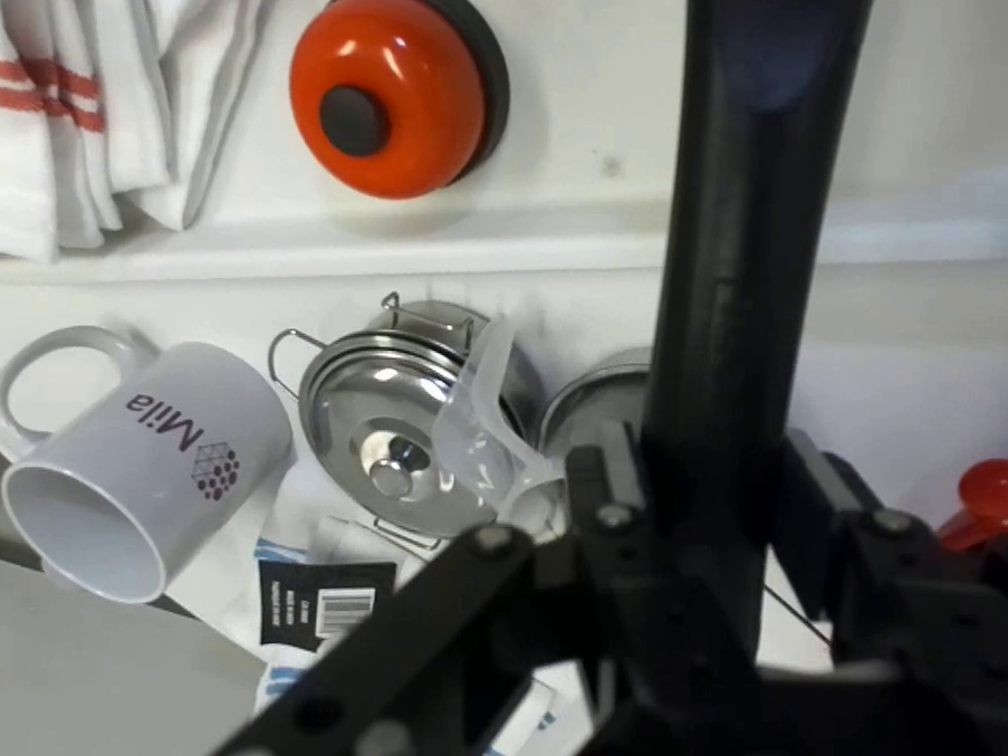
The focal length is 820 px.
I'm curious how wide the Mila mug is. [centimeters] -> about 12.2 centimetres
